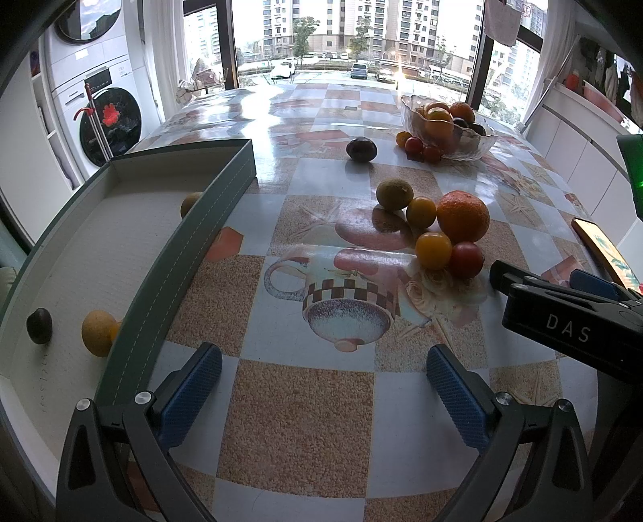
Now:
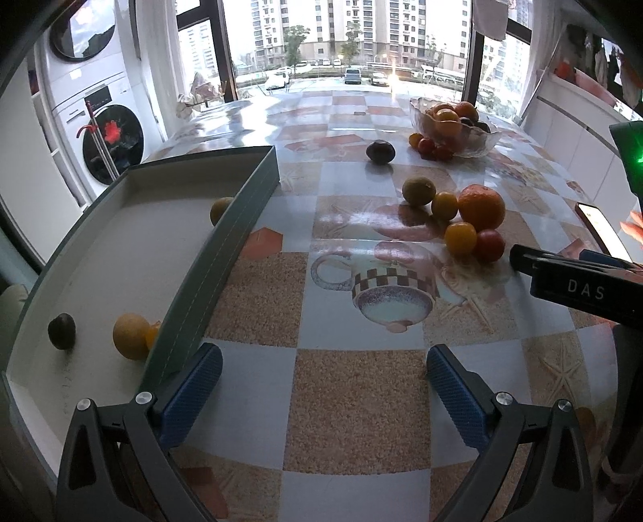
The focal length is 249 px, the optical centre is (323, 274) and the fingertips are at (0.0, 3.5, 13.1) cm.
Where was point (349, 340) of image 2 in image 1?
[292, 355]
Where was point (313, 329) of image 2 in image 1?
[257, 340]
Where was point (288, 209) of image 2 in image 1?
[254, 207]
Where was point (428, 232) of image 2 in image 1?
[399, 240]
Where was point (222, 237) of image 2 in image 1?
[187, 234]
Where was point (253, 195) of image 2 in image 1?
[224, 191]
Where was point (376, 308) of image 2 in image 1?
[326, 323]
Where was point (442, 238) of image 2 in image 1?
[413, 248]
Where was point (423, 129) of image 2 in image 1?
[412, 128]
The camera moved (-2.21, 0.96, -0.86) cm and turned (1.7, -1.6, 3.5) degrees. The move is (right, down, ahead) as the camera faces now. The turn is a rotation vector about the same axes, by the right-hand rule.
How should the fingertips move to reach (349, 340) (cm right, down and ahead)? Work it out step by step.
In image 1: (292, 355)
Lens distortion: small
Without the rotation = (292, 355) rotated by (-1.7, 1.6, -3.5) degrees = (304, 365)
Shift in x = 304 − 349 = -45 px
Pixels from centre = 304 − 323 = -19 px
Depth = (focal length × move right − pixels from centre × move ahead) / shift = (249 × (-2.21) − (-19) × (-0.86)) / (-45) = (-550.29 − 16.34) / (-45) = -566.63 / (-45) = 12.6 cm
Right of the camera ≈ 1.4 cm
Down from the camera ≈ 3.5 cm
Offset = (right, down, depth) − fingertips = (1.4, 3.5, 12.6) − (0.0, 3.5, 13.1) = (1.4, 0.0, -0.5) cm
Between the fingers? yes
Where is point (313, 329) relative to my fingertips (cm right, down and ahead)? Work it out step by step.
In image 1: (257, 340)
Lens distortion: small
Without the rotation = (257, 340) rotated by (-1.7, 1.6, -3.5) degrees = (268, 351)
Shift in x = 268 − 313 = -45 px
Pixels from centre = 268 − 323 = -55 px
Depth = (focal length × move right − pixels from centre × move ahead) / shift = (249 × (-2.21) − (-55) × (-0.86)) / (-45) = (-550.29 − 47.3) / (-45) = -597.59 / (-45) = 13.3 cm
Right of the camera = (x − centre x) × depth / focal length = (313 − 323) × 13.3 / 249 = -0.5 cm
Down from the camera = (y − centre y) × depth / focal length = (329 − 274) × 13.3 / 249 = 2.9 cm
Offset = (right, down, depth) − fingertips = (-0.5, 2.9, 13.3) − (0.0, 3.5, 13.1) = (-0.5, -0.6, 0.2) cm
Between the fingers? yes
